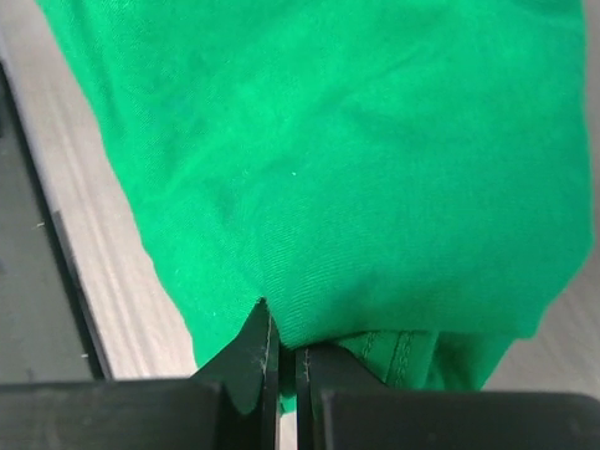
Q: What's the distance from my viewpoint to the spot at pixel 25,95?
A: 0.389 metres
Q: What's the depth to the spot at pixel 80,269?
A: 0.356 metres
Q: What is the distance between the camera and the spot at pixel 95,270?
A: 0.350 metres
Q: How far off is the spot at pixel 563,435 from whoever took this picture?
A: 0.031 metres
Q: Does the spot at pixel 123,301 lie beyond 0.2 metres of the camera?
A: yes
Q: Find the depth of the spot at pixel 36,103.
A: 0.383 metres
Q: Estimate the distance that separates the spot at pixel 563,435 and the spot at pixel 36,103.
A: 0.430 metres
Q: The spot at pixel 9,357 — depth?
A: 0.382 metres
